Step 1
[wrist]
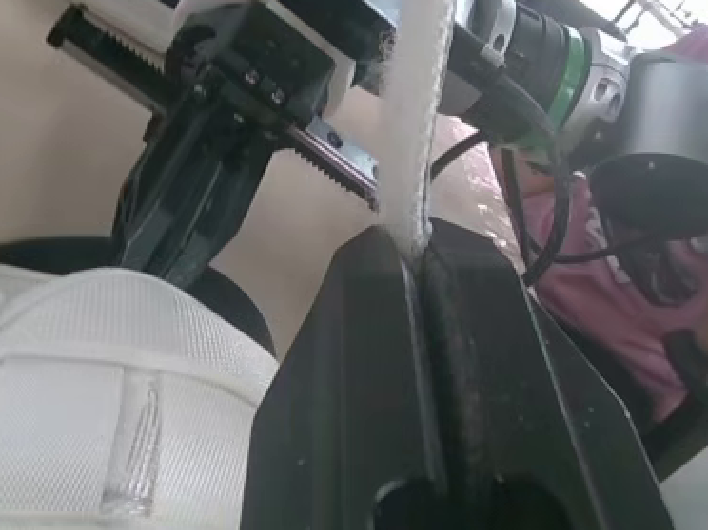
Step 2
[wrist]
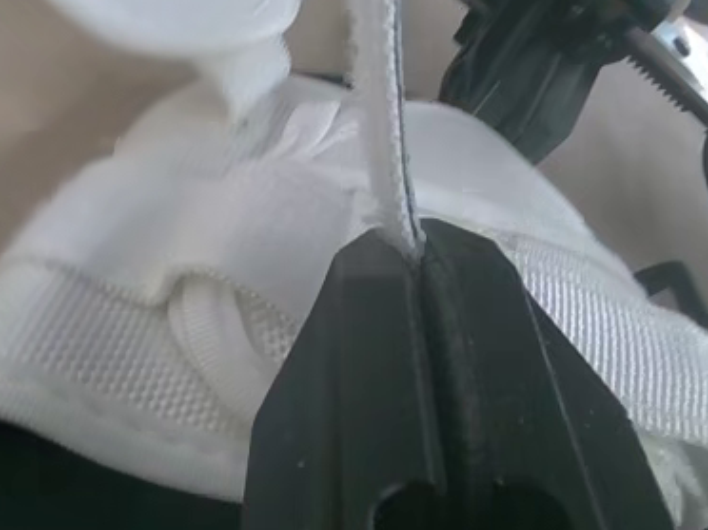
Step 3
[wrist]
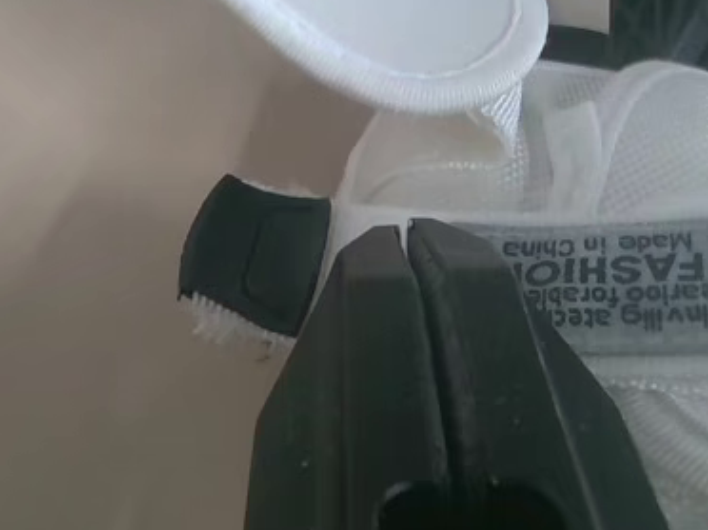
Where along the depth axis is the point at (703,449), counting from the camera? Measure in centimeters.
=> 8.6 centimeters
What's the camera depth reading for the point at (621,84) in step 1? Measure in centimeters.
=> 33.9 centimeters
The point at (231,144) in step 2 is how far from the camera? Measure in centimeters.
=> 13.5 centimeters
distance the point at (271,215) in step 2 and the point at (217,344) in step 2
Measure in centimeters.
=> 2.2 centimeters
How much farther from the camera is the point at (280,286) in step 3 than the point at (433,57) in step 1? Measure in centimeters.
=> 2.5 centimeters
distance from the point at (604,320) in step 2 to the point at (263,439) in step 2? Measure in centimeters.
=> 6.7 centimeters
